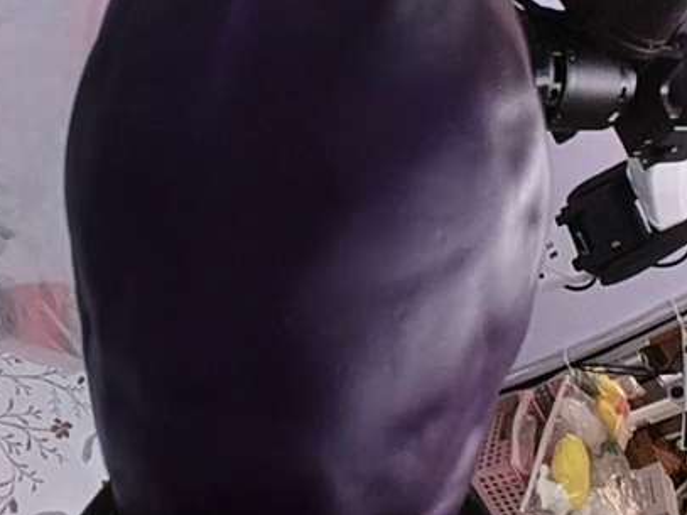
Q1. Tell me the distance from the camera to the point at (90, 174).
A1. The camera is separated from the point at (90, 174) by 6.2 cm.

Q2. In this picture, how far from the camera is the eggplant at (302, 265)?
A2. The eggplant at (302, 265) is at a depth of 5.9 cm.

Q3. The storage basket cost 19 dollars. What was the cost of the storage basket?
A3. The storage basket cost 19 dollars.

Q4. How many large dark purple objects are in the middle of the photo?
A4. There is one large dark purple object.

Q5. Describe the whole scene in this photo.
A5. A large, shiny dark purple object, which looks like an eggplant, fills the middle of the view. Black robot parts are at the upper right, and a basket holding yellow items and clear plastic is at the lower right. On the left there is a pale surface with a floral pattern.

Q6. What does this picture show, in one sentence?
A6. It shows a close-up of a glossy dark purple object, probably an eggplant, with black robot parts and a basket of assorted items behind it.

